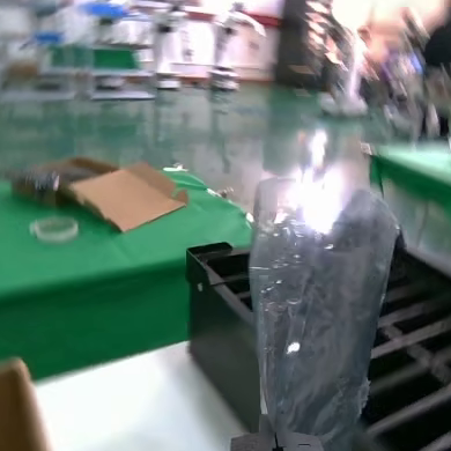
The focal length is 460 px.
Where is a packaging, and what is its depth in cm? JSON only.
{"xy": [39, 184], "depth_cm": 111.2}
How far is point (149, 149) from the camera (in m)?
4.257
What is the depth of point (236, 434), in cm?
52.7
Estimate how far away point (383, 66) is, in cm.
621.8
